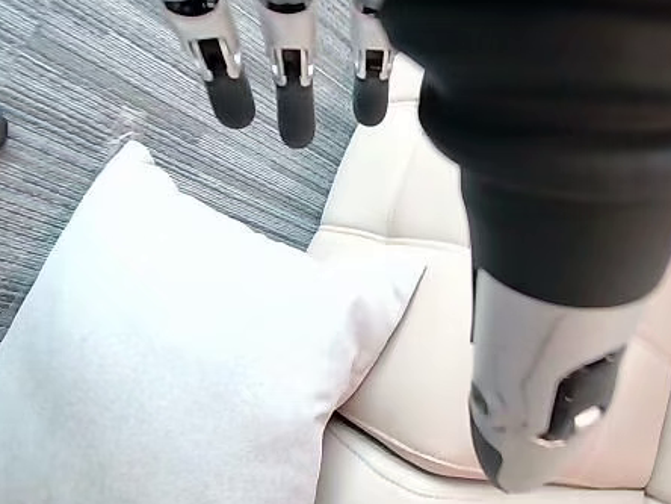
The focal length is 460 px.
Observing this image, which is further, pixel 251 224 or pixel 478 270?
pixel 251 224

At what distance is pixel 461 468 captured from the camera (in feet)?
1.336

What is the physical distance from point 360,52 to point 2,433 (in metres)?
0.497

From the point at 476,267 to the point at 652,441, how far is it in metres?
0.785

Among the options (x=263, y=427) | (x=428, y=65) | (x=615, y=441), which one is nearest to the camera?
(x=428, y=65)

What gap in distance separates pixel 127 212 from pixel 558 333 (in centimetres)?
50.4

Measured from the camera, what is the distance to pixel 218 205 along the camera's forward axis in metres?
0.649

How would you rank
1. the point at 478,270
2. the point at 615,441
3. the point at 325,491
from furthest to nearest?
1. the point at 615,441
2. the point at 325,491
3. the point at 478,270

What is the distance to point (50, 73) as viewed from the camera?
1.680 feet

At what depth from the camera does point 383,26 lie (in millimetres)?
62

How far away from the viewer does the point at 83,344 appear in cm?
44.5

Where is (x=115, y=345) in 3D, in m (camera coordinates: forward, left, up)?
(0.430, 0.192, -0.081)

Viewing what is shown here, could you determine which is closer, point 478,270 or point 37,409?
point 478,270

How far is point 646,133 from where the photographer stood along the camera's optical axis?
5.3 centimetres

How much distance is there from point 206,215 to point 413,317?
0.790ft

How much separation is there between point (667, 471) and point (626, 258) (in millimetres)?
876

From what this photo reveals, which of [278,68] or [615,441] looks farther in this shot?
[615,441]

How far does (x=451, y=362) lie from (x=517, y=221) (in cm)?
39.0

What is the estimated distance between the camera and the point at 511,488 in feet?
0.388

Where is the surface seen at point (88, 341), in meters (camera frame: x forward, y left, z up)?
(0.444, 0.222, -0.079)

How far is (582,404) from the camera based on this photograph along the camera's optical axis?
9.3 centimetres

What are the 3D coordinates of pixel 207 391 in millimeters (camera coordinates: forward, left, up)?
(392, 102, -111)

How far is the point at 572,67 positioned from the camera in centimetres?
5.0
